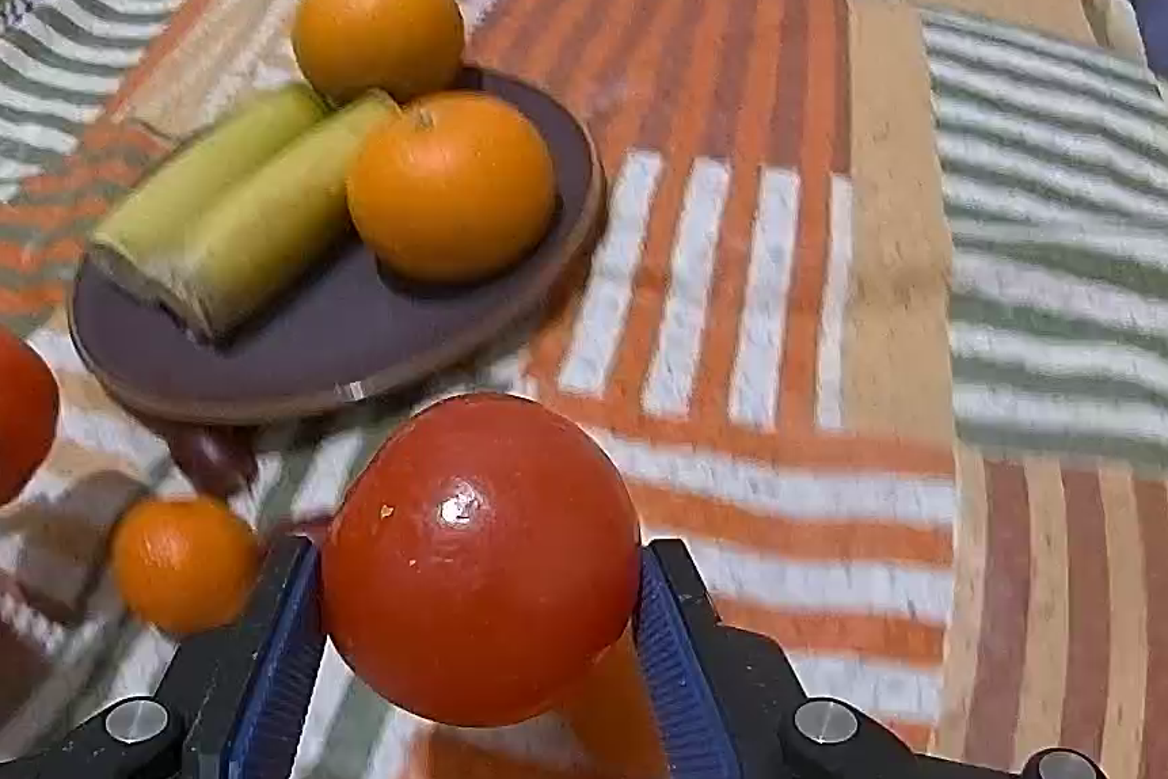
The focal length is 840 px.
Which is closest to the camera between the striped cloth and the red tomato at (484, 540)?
the red tomato
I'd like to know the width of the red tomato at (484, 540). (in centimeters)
4.5 centimetres
